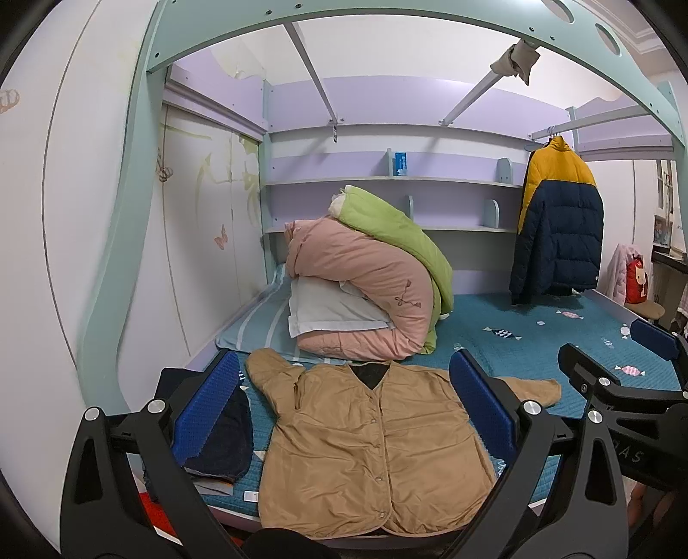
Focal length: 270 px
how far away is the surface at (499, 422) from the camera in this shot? 6.8 centimeters.
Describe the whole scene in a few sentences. A bed with a pale green and lilac frame has a tan buttoned jacket spread out at its near edge, with dark folded clothing beside it. Behind the jacket is a heap of pink and green bedding, and a yellow and navy jacket hangs on the right. Black gripper arms with blue pads reach in from the bottom of the view.
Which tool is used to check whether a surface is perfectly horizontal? A spirit level
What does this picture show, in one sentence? It shows black gripper arms with blue pads in front of a bed where a tan jacket is laid out and bedding is piled up.
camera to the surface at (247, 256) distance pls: 123.6 centimeters.
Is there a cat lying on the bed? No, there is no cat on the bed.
